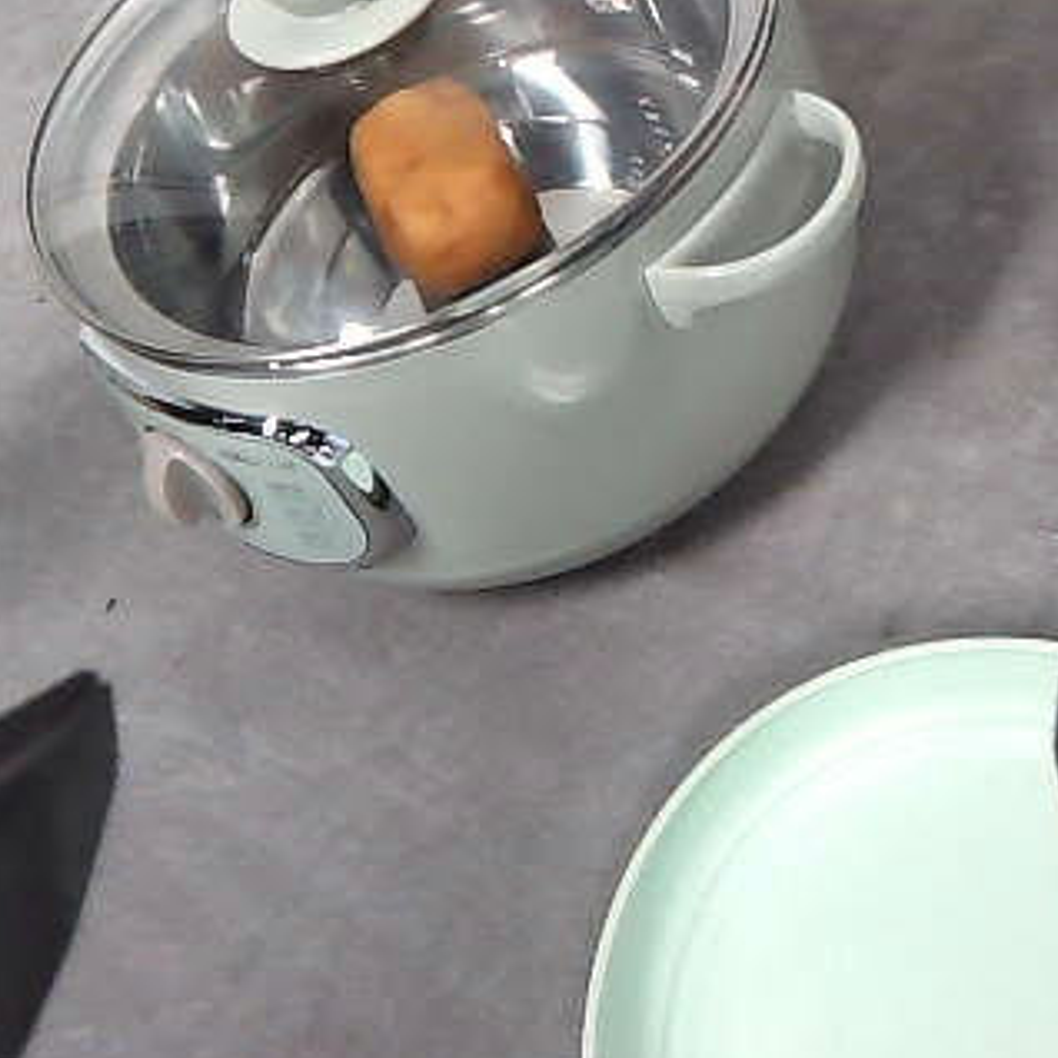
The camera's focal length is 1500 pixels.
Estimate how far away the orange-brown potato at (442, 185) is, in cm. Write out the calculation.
Actual size ≈ 4.9 cm
Edges: (374, 220), (511, 151)
Size in pixels = √((511 - 374)² + (220 - 151)²) = 153 px
Depth = focal length · actual size / size in pixels = 1500 · 4.9 / 153 = 48.0 cm
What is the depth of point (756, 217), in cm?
40.6
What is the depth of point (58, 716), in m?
0.114
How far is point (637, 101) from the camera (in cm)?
52.4
